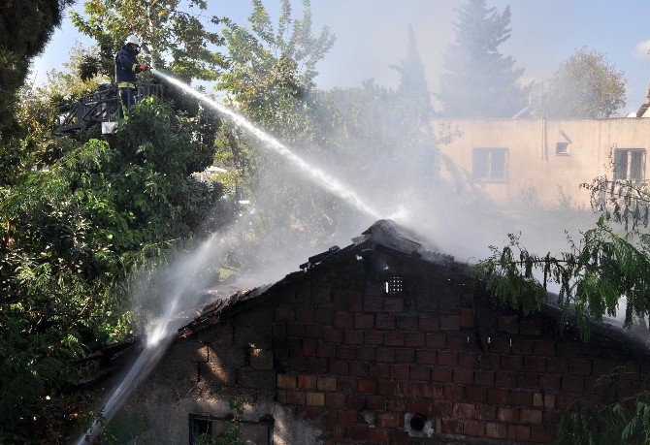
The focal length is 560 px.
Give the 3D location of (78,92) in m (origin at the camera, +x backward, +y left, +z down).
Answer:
(-16.55, 7.24, -3.81)

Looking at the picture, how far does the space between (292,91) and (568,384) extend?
1772cm

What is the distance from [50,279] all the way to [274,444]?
4.89 meters

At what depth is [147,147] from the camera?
39.4 feet

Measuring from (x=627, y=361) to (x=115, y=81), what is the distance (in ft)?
37.4

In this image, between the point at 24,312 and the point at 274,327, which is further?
the point at 24,312

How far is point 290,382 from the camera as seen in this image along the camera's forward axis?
4.91m

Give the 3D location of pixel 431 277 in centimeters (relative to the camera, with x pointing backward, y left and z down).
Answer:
(-461, -87, 45)

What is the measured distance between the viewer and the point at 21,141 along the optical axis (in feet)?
34.2

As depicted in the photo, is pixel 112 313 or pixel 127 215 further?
pixel 127 215

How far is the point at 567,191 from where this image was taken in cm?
2502

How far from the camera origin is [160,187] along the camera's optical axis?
38.8ft

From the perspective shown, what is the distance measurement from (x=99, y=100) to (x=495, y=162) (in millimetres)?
18450

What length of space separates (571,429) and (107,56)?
705 inches

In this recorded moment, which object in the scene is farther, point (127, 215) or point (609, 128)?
point (609, 128)

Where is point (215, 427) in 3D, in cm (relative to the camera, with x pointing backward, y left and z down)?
(-514, 99, 186)

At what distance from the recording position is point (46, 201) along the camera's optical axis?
8.95 meters

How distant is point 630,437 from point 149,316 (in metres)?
6.81

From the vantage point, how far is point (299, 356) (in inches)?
193

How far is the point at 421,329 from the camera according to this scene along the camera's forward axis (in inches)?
184

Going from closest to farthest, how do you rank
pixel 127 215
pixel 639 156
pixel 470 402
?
pixel 470 402 < pixel 127 215 < pixel 639 156

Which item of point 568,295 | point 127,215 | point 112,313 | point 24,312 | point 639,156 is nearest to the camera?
point 568,295

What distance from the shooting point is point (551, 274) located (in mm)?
4016
